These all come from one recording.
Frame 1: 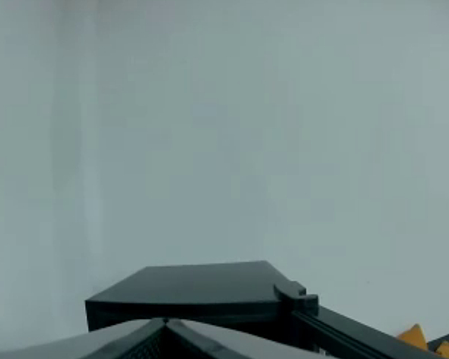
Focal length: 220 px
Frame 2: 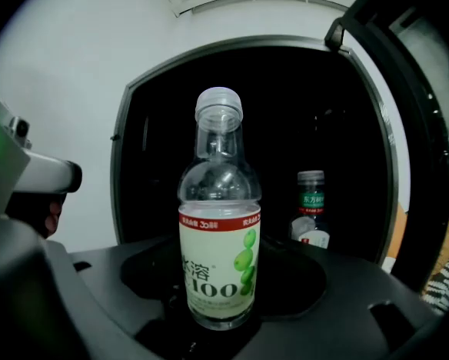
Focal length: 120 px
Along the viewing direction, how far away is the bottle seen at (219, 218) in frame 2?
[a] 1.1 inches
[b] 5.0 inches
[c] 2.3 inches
[c]
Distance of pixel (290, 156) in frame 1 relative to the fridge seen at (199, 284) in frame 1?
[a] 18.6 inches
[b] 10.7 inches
[a]
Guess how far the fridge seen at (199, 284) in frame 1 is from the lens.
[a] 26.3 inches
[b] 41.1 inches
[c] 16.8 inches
[c]
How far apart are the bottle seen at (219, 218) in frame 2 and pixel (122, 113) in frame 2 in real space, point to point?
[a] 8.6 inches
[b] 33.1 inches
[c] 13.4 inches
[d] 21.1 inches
[a]
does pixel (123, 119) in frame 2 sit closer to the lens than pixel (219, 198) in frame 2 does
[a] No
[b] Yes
[a]
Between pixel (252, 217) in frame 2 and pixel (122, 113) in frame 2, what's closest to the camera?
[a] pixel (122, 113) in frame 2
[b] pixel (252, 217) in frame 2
[b]
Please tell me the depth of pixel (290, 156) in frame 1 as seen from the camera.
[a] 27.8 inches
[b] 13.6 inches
[a]
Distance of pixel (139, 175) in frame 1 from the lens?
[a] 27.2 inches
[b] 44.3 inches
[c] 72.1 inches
[a]
